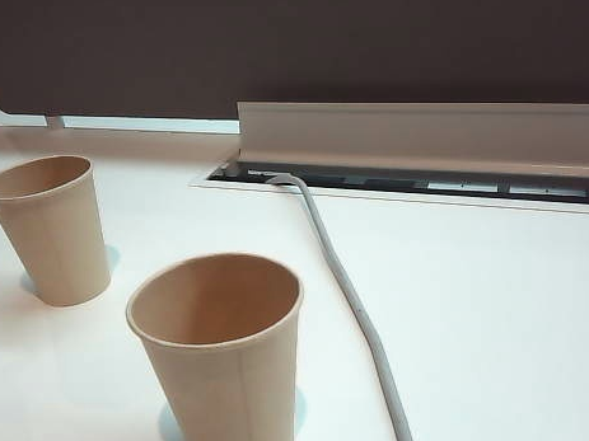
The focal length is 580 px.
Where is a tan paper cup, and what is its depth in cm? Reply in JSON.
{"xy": [214, 318], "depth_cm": 29.2}
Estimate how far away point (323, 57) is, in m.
0.622
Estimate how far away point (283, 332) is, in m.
0.231
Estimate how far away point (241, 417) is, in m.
0.248
